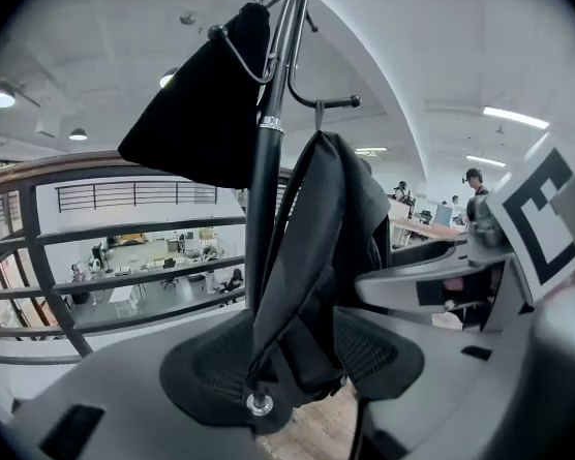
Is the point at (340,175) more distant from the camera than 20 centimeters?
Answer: No.
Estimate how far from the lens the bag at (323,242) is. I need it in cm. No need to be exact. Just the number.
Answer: 13
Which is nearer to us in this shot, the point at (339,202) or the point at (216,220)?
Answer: point at (339,202)
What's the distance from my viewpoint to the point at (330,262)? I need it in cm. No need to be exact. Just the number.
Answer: 13
